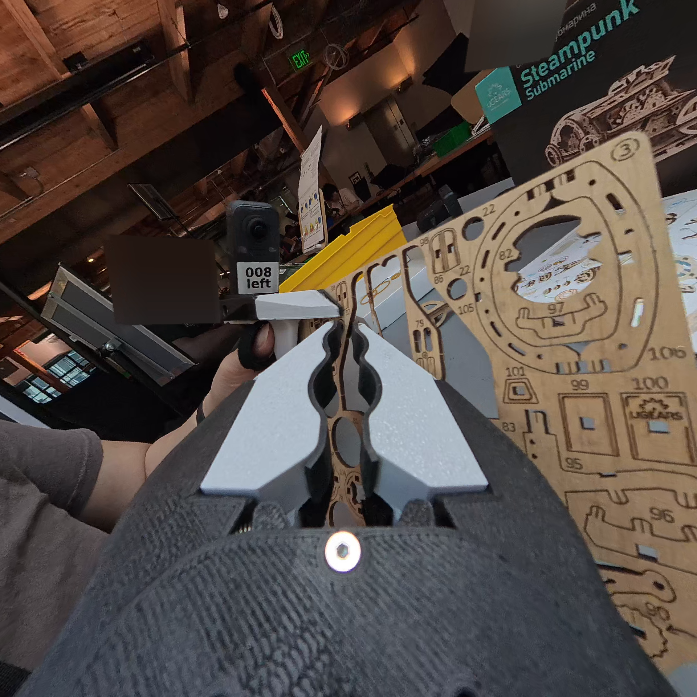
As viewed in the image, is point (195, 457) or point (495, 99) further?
point (495, 99)

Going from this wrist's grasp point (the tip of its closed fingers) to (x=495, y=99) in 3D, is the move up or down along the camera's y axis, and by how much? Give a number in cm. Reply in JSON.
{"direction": "up", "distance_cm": 24.0}

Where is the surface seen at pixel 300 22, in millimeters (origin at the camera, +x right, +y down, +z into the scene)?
(-734, -4980, 4464)

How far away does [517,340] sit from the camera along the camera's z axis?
9.1 centimetres

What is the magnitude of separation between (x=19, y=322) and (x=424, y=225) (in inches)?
279.23

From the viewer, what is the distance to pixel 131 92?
3.717m

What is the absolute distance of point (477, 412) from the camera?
83 mm

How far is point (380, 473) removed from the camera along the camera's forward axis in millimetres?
71

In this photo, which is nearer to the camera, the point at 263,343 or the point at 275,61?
the point at 263,343

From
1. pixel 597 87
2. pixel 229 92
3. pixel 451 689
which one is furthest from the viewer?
pixel 229 92

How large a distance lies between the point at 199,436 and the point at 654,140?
1.230ft

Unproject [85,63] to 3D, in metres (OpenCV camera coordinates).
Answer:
(-2.442, -2.648, 2.715)

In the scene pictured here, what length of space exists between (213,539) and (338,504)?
0.155 metres

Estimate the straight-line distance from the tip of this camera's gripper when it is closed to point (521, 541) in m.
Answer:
0.115

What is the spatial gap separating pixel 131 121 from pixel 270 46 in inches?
92.11

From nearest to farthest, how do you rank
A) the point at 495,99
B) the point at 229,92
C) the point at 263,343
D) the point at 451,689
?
the point at 451,689, the point at 263,343, the point at 495,99, the point at 229,92

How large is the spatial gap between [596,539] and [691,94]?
0.312 m

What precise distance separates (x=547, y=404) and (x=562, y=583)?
0.145ft

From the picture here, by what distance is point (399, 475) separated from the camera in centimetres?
6.7

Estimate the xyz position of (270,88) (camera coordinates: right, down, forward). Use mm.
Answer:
(-1214, -4054, 4557)

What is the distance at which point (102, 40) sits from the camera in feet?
9.624

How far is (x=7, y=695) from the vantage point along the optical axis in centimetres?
16.3

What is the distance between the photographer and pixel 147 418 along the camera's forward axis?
1109 millimetres

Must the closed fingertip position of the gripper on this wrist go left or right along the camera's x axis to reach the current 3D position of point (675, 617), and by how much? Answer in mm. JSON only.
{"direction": "right", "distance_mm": 78}

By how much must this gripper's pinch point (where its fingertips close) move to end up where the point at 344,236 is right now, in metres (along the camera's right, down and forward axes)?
(-0.009, -0.277, 0.604)

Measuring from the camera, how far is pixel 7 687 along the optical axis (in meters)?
0.165

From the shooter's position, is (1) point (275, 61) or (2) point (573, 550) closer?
(2) point (573, 550)
